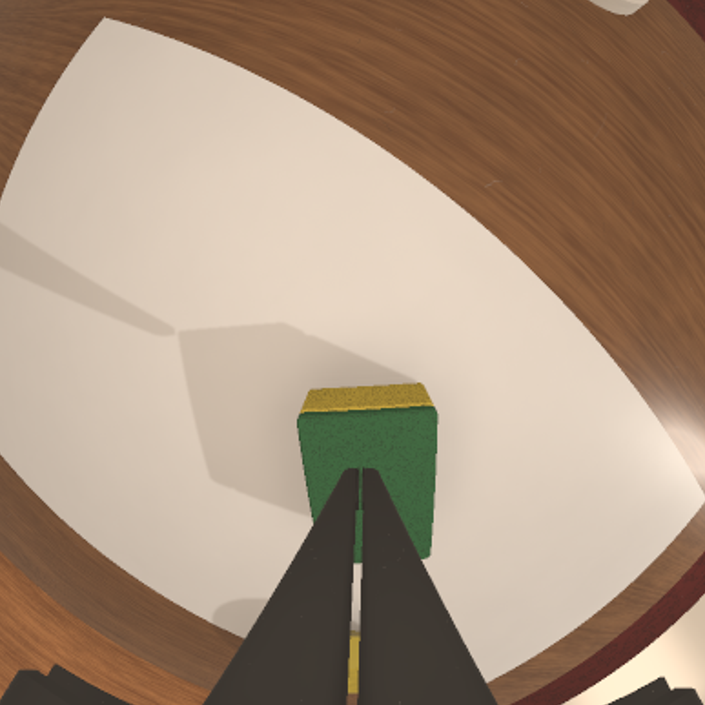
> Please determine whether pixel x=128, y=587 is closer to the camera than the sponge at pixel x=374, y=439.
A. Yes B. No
B
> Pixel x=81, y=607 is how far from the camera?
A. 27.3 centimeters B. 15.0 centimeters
A
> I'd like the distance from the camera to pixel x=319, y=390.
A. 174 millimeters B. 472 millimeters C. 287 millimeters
A
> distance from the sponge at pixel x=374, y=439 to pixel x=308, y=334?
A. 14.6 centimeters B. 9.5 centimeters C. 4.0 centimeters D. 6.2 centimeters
D
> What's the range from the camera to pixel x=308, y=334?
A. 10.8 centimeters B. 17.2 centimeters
B
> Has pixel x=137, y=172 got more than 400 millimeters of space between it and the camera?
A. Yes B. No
B
